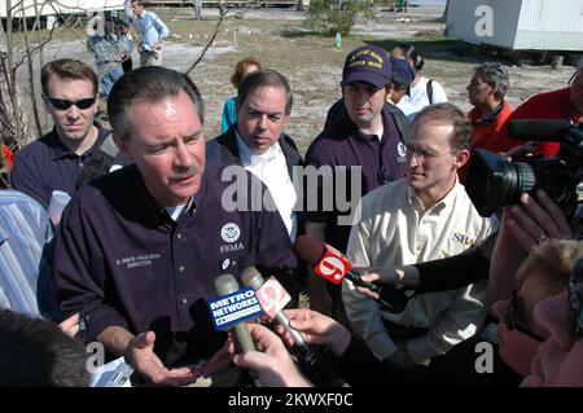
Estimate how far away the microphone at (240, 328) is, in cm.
140.5
